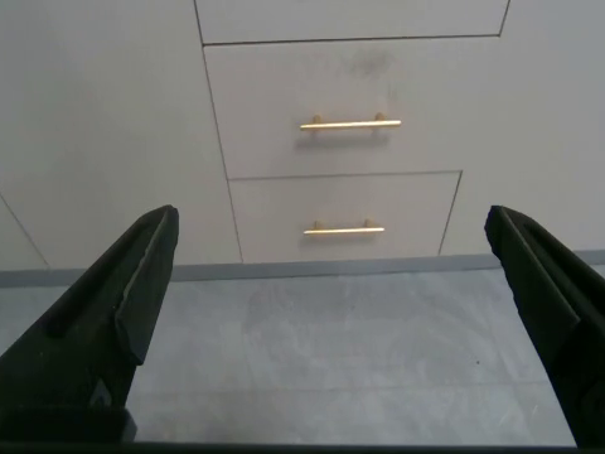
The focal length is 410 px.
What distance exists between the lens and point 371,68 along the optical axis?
57.0cm

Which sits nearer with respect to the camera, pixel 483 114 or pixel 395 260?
pixel 483 114

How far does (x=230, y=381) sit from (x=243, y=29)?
594 mm

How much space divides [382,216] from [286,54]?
1.103 ft

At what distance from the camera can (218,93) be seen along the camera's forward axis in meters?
0.59

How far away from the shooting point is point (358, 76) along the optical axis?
1.894ft

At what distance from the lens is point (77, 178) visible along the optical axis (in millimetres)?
686

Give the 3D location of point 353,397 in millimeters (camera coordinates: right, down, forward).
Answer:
(91, 304, 730)

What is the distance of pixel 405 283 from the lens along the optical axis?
0.91 metres

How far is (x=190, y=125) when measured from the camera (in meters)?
0.63

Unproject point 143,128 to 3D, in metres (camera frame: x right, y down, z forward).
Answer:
(-0.243, -0.151, 0.626)

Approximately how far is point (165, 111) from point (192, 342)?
0.46 meters

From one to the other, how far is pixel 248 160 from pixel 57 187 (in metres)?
0.33

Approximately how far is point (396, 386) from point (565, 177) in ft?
1.56

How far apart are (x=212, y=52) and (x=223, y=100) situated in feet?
0.23

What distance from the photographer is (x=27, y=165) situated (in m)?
0.67

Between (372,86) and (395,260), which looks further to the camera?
(395,260)

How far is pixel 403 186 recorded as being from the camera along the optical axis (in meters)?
0.71

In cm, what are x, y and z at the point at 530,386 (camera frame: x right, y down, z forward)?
(41.2, 28.9, 73.8)

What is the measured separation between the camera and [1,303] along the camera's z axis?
3.017 feet
